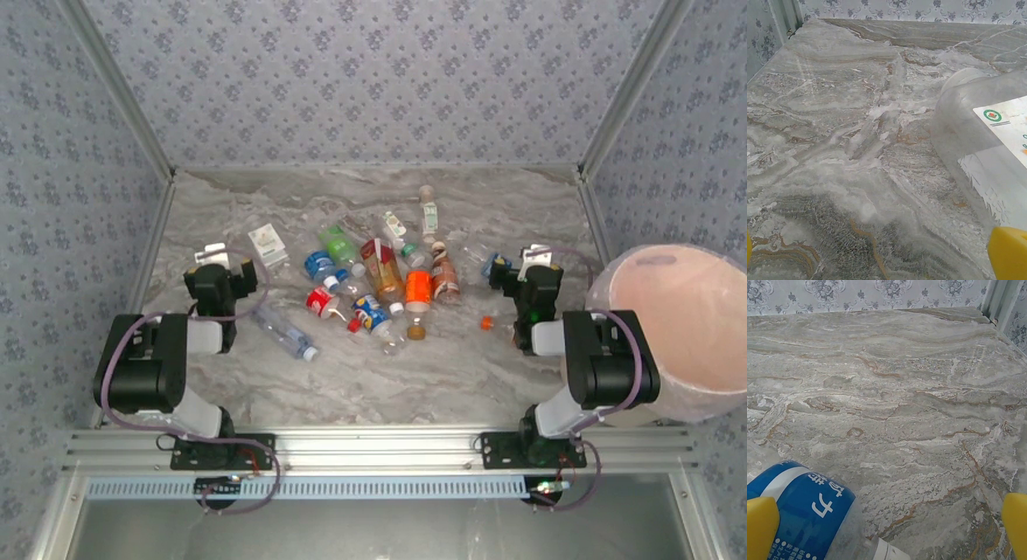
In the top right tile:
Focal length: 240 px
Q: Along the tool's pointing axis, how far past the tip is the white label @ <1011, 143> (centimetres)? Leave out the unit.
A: 5.8
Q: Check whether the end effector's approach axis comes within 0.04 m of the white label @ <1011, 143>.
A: no
